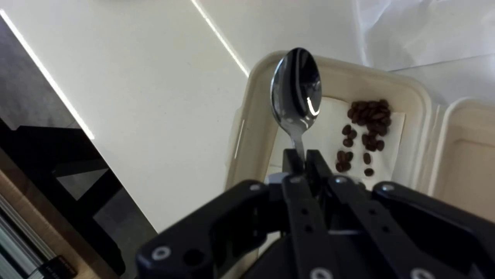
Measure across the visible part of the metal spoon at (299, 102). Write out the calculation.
Physical size ~ 3.2 cm
Opposite edges: (270, 100), (320, 105)
Size in pixels = sqrt((320 - 270)**2 + (105 - 100)**2) = 50 px
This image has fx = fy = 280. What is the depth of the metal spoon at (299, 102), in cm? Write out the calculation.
Distance from the camera = focal length * physical size / size in pixels = 280 * 3.2 / 50 = 17.9 cm
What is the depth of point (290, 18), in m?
0.281
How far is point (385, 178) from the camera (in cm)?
27.3
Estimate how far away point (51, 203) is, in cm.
42.7
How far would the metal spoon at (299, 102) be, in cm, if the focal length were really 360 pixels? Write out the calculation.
Distance from the camera = focal length * physical size / size in pixels = 360 * 3.2 / 50 = 23.0 cm
